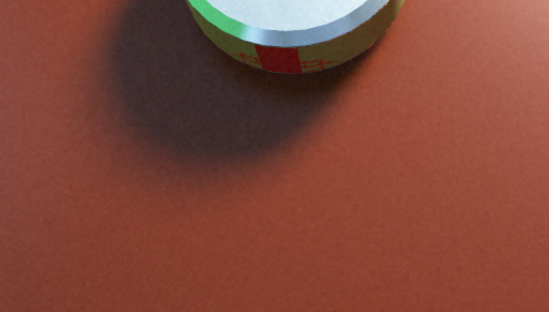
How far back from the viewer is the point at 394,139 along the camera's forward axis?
307mm

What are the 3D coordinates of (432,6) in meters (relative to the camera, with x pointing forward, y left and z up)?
(0.317, -0.058, 0.055)

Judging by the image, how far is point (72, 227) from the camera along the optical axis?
31.1 centimetres

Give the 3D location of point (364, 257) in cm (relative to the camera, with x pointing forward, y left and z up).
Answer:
(29.8, -3.1, -3.5)

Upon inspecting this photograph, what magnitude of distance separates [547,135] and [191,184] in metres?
0.126

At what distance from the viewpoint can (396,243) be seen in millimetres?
298

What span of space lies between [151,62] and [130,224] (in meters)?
0.060

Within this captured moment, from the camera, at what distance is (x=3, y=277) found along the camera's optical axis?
30.9cm

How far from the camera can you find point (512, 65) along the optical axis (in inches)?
12.17

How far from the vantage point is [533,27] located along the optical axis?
31.2 centimetres

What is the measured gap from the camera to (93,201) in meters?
0.313

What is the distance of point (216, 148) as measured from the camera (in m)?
0.313

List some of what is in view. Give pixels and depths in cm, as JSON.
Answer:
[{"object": "tray", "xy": [258, 194], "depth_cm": 30.7}]
